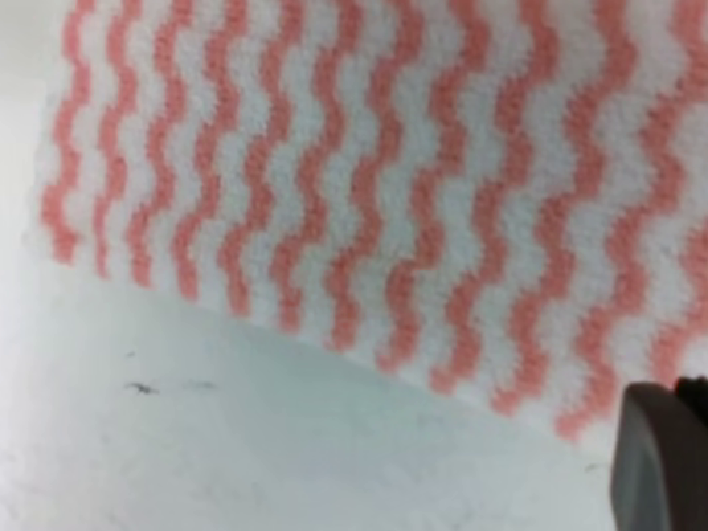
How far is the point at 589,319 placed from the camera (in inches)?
6.73

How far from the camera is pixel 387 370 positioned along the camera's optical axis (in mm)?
190

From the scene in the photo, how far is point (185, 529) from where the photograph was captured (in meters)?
0.218

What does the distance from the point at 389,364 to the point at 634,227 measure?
0.063m

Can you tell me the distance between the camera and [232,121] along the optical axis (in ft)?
0.637

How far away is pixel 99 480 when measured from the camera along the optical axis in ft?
0.744

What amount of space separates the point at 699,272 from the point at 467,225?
48 mm

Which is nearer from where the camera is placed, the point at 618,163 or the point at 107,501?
the point at 618,163

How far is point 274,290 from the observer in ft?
0.645

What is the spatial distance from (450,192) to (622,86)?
4.1 centimetres

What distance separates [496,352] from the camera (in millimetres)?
180

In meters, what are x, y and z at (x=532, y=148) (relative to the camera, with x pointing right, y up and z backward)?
(0.037, 0.024, -0.169)

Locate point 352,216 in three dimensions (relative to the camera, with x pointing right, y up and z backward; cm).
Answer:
(0.0, 1.1, -18.6)

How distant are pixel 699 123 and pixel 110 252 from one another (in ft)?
0.471

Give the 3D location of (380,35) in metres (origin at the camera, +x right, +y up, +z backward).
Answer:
(0.006, 0.051, -0.179)

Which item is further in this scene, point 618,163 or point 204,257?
point 204,257

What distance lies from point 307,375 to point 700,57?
0.111 meters

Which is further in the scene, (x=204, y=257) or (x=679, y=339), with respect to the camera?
(x=204, y=257)

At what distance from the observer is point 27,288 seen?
226 millimetres

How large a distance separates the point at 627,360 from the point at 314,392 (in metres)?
0.074

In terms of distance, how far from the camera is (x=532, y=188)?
0.559 feet
